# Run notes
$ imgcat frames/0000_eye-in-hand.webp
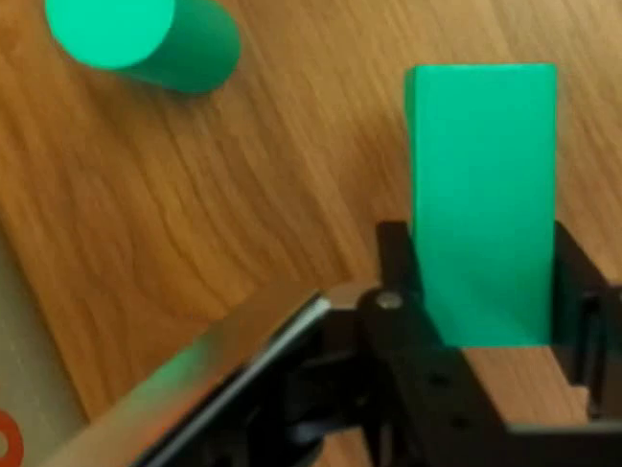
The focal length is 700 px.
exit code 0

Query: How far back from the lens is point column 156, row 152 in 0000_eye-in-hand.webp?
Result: Looking through the camera, point column 156, row 152 in 0000_eye-in-hand.webp is about 23.3 centimeters away.
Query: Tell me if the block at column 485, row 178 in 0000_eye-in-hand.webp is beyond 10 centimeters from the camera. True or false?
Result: True
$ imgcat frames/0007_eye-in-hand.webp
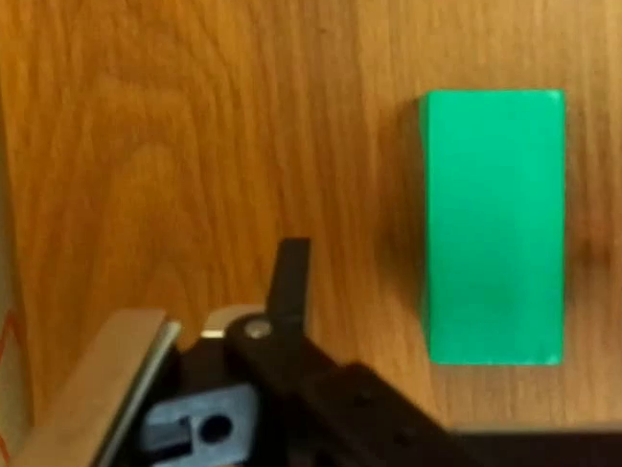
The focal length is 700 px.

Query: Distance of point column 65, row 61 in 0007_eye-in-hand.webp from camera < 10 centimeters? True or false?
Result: False
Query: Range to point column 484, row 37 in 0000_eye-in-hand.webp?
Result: The range from the camera to point column 484, row 37 in 0000_eye-in-hand.webp is 21.3 centimeters.
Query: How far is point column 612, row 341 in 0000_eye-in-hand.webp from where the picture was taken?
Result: Measured from the camera, point column 612, row 341 in 0000_eye-in-hand.webp is 11.4 centimeters away.
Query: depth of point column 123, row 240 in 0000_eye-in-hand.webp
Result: Point column 123, row 240 in 0000_eye-in-hand.webp lies at roughly 23.7 centimeters from the camera.
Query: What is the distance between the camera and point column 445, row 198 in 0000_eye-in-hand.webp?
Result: Point column 445, row 198 in 0000_eye-in-hand.webp has a depth from the camera of 15.3 centimeters.
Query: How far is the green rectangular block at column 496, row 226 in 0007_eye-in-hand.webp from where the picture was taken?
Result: Judging by eye, the green rectangular block at column 496, row 226 in 0007_eye-in-hand.webp is 15.8 centimeters from the camera.
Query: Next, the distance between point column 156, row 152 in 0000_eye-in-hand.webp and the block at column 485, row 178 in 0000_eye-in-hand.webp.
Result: Between point column 156, row 152 in 0000_eye-in-hand.webp and the block at column 485, row 178 in 0000_eye-in-hand.webp, the distance is 12.1 centimeters.
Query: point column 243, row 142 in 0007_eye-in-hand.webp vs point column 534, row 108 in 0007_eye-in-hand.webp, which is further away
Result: Comparing point column 534, row 108 in 0007_eye-in-hand.webp and point column 243, row 142 in 0007_eye-in-hand.webp, the more distant object is point column 243, row 142 in 0007_eye-in-hand.webp.
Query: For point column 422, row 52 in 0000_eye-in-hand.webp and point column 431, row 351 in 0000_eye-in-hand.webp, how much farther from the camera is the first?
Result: The depth gap between point column 431, row 351 in 0000_eye-in-hand.webp and the farther point column 422, row 52 in 0000_eye-in-hand.webp is 11.2 centimeters.
